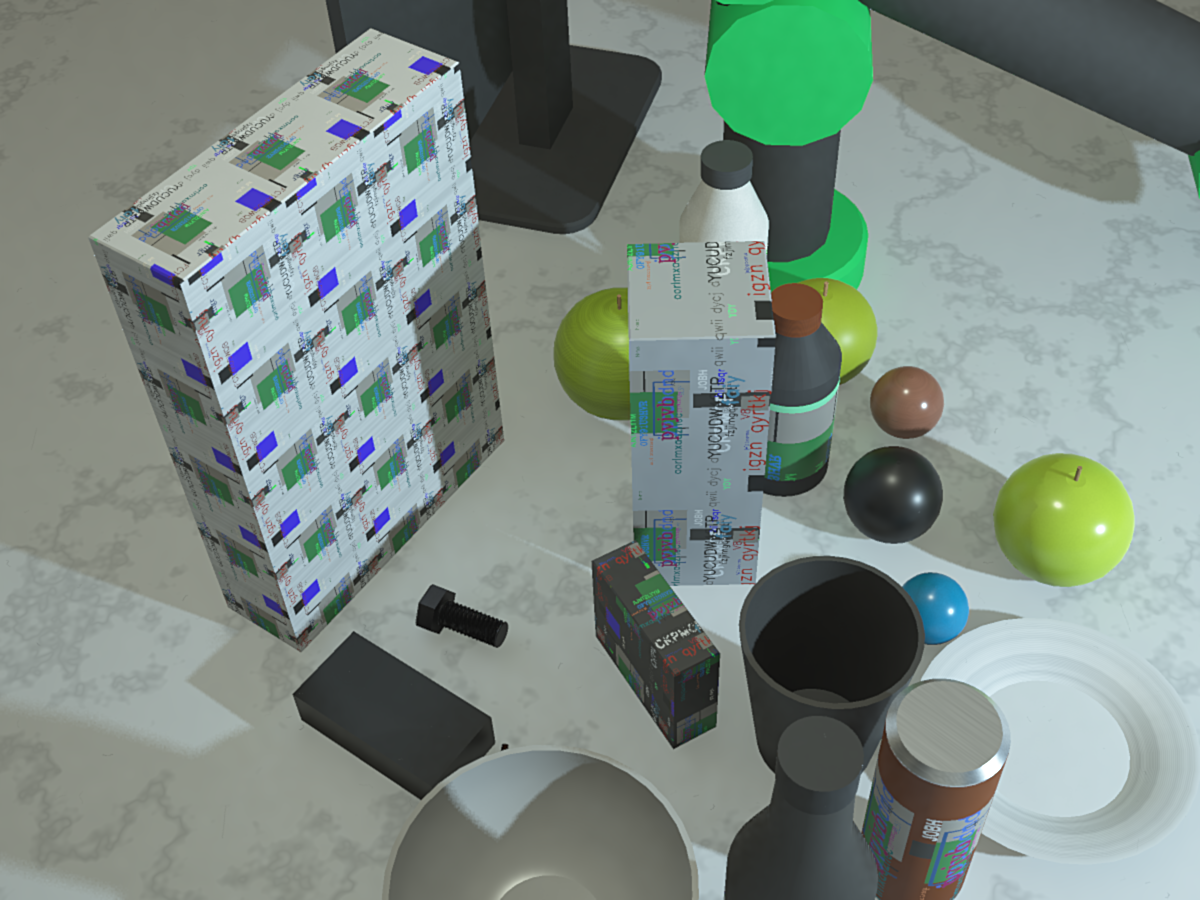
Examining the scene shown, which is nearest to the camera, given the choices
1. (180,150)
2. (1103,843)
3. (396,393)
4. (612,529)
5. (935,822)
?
(935,822)

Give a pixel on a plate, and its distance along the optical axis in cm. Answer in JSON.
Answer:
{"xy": [1079, 740], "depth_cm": 77.3}

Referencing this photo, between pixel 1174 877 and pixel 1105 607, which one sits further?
pixel 1105 607

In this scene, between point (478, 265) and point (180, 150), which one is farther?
point (180, 150)

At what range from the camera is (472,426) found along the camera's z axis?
0.887m

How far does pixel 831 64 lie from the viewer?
33.27 inches

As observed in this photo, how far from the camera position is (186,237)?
2.098 feet

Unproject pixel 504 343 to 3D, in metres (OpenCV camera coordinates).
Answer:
(-0.064, -0.071, 0.988)

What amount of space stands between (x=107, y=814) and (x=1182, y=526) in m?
0.624

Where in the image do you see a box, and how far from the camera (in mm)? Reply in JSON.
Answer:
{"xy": [316, 329], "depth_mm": 714}

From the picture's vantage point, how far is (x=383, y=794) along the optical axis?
76.9 centimetres

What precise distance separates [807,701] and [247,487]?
288 millimetres

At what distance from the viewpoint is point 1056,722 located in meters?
0.780

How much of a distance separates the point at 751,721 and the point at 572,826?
11.7cm

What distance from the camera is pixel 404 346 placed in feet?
2.580

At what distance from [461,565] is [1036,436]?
0.365 metres

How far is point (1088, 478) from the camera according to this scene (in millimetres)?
805

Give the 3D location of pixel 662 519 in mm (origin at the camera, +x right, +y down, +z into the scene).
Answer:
(34, 38, 805)

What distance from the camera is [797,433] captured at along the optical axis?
85.0cm
